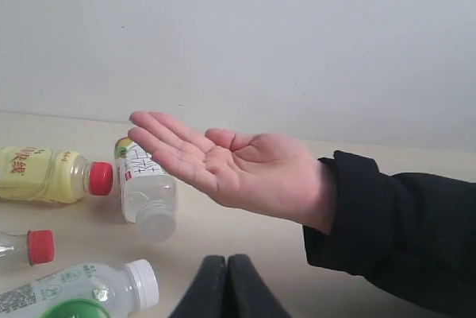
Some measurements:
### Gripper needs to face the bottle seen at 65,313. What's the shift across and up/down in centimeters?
Left 10.9 cm; down 11.2 cm.

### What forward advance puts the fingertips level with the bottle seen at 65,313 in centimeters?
Approx. 12.4 cm.

